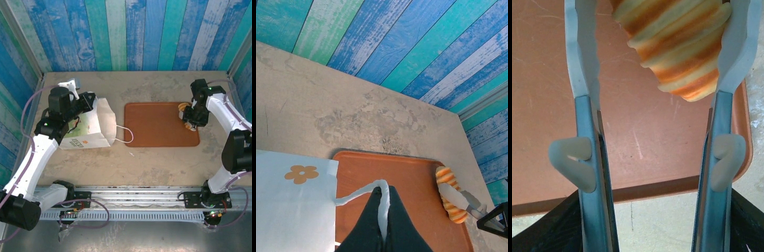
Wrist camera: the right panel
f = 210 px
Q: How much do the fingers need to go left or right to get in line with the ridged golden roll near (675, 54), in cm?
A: 1.2 centimeters right, approximately.
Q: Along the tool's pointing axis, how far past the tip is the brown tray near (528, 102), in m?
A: 0.108 meters from the fingertips.
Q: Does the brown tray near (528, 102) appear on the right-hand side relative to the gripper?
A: no
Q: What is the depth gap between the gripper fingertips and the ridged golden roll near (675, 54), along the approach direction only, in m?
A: Approx. 0.057 meters.
